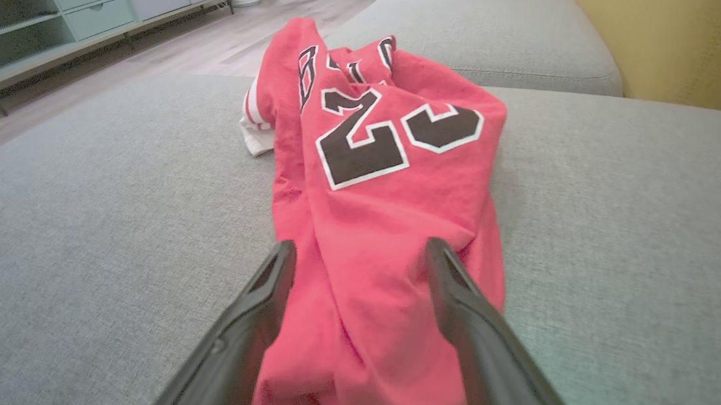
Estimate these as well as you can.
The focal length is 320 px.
Along the camera's viewing axis, the garment @ <381, 178> is 16.6 cm out.
The depth of pixel <10, 181> minus the depth of pixel <565, 175> comes out to 7.5 cm.
The low cabinet @ <43, 23> sits 169.0 cm from the camera.
distance from the garment @ <381, 178> to pixel <565, 175> is roughly 13.4 cm
The range from the camera to pixel <313, 184> is 17.1 cm.
